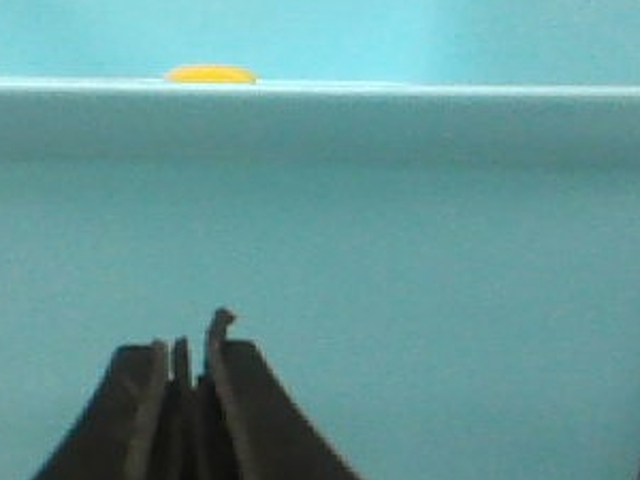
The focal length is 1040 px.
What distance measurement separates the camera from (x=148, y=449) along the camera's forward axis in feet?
0.308

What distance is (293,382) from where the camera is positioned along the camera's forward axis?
0.214 metres

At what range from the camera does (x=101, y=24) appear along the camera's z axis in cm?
48.1

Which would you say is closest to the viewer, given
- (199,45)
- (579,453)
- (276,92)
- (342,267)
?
(276,92)

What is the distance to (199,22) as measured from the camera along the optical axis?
0.484 m

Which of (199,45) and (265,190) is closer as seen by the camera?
(265,190)

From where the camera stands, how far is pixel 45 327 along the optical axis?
204 millimetres

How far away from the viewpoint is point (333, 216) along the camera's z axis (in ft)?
0.635

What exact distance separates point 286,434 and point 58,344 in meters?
0.120

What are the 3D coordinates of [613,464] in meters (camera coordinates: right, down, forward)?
(0.059, 0.045, 0.229)

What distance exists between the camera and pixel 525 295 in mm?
205

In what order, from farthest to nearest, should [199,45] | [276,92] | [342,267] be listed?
[199,45], [342,267], [276,92]

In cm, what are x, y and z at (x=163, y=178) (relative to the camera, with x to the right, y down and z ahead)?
(-2.8, -1.1, 18.7)

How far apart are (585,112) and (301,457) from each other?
0.362 feet

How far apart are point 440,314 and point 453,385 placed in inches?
0.69

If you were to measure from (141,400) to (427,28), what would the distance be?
40.3 cm

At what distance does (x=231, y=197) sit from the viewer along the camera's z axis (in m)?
0.190

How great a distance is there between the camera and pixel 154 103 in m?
0.179

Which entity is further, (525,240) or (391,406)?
(391,406)

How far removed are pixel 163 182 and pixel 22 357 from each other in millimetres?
51

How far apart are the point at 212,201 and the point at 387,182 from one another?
3.2 centimetres

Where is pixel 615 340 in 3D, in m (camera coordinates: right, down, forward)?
(0.056, 0.019, 0.212)
